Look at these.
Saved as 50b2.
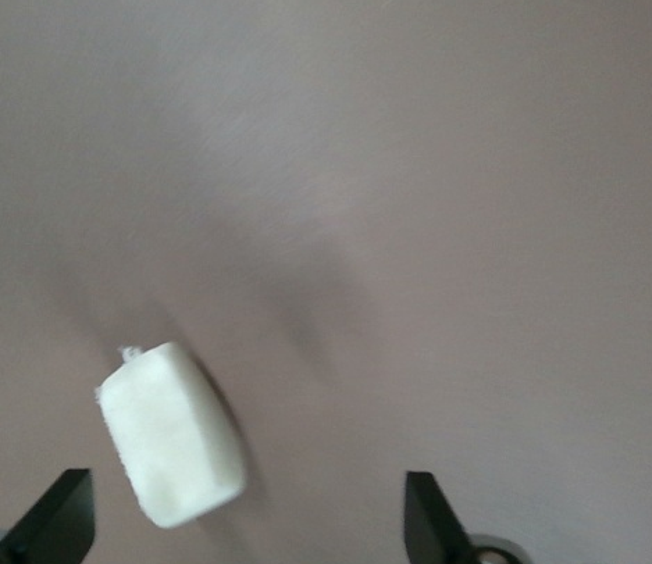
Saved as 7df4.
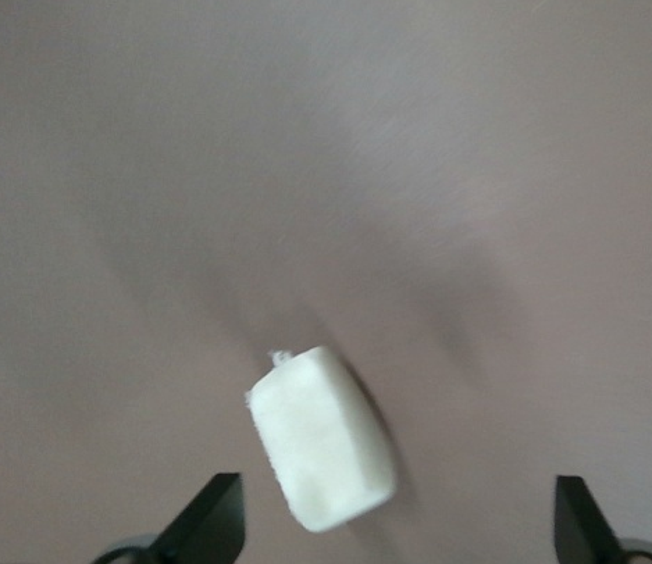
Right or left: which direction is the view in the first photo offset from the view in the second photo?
Right
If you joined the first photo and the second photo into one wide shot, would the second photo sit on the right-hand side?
No
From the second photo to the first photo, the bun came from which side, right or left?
Right
